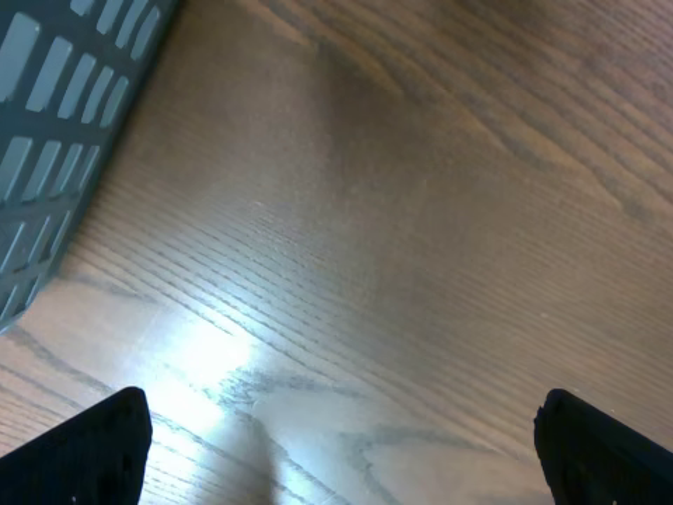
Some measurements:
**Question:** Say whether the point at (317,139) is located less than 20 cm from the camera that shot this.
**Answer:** No.

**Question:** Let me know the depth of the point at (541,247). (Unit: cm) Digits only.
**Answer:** 29.4

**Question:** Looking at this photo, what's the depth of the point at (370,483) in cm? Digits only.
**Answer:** 30.9

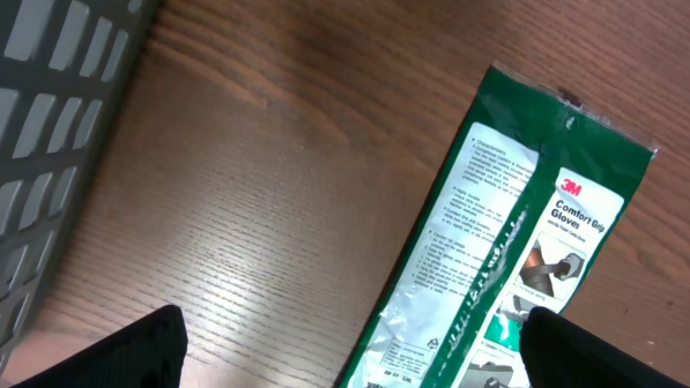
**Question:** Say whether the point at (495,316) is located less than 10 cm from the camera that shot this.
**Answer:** No.

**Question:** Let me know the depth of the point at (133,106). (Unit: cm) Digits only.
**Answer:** 23.6

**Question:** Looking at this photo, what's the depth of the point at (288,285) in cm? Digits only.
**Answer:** 26.1

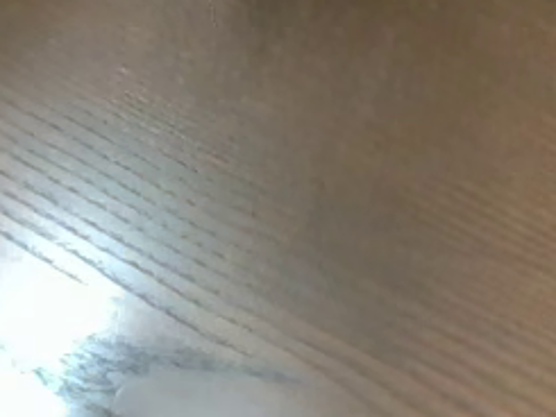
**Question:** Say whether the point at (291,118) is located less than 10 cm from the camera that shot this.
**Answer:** No.

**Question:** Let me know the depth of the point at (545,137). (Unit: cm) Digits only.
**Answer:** 29.8

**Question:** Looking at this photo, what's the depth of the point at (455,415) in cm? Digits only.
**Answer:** 32.0

